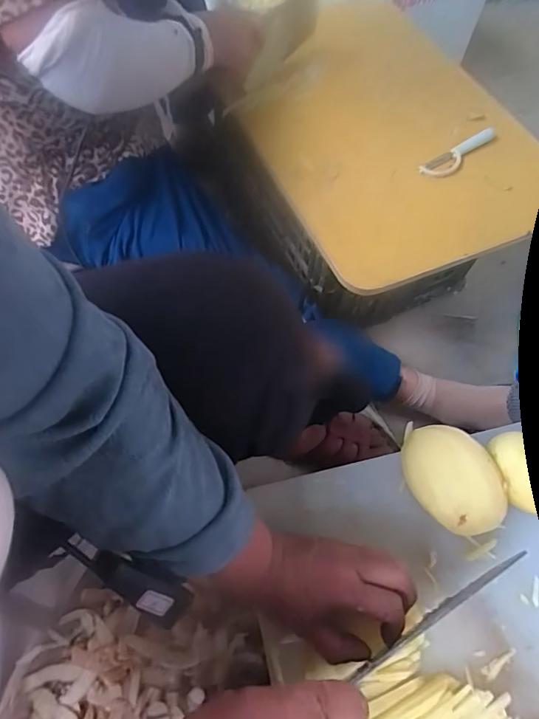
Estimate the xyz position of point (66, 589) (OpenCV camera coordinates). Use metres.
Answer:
(-0.285, 0.322, 0.635)

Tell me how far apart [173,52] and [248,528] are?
474 mm

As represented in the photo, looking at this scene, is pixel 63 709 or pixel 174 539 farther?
pixel 63 709

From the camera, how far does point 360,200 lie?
2.074 ft

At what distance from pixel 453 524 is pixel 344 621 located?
0.409ft

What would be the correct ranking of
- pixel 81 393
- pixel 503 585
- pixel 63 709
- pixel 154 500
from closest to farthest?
1. pixel 81 393
2. pixel 154 500
3. pixel 503 585
4. pixel 63 709

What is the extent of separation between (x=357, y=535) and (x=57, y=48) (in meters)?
0.51

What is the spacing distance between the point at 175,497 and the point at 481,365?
71.4cm

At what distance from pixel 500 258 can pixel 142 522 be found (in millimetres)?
941

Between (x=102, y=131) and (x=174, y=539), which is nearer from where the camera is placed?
(x=174, y=539)

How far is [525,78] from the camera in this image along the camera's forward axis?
3.702ft

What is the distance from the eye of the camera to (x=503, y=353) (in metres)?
0.83

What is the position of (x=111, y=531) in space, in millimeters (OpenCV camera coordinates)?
(-93, 102, 269)

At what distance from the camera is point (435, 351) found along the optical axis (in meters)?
0.85

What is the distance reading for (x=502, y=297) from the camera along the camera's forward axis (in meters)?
0.90

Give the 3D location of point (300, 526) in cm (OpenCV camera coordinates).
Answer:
(2.9, 15.7, 42.6)

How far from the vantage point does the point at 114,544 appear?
275 millimetres

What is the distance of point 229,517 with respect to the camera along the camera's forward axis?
0.999ft

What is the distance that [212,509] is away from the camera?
294 millimetres

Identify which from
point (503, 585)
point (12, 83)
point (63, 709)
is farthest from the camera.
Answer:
point (63, 709)

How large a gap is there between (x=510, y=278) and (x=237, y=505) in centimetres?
84.8

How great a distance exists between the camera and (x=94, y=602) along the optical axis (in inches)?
22.99

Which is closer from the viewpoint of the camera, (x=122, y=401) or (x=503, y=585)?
(x=122, y=401)
